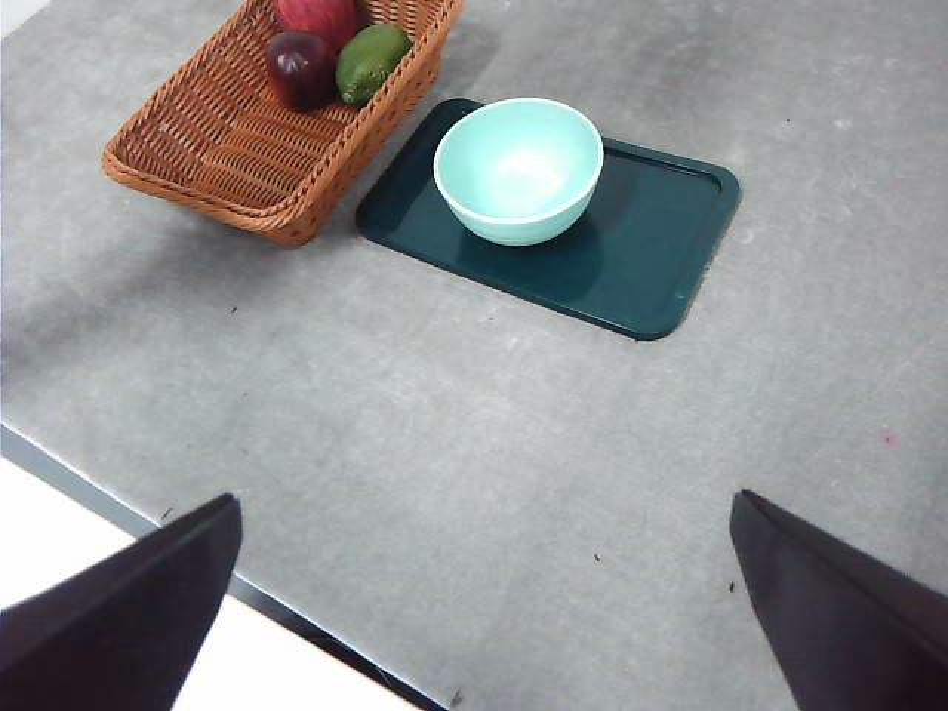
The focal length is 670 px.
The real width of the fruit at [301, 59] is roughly 53 millimeters.
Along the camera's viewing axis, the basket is 578 millimeters out.
